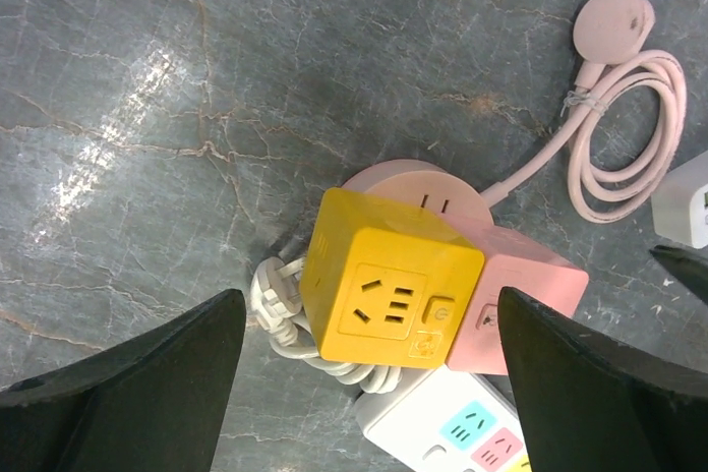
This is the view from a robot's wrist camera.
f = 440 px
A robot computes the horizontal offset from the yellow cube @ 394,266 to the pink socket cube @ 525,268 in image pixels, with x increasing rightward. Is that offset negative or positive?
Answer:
positive
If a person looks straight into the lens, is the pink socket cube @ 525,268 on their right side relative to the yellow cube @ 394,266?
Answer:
no
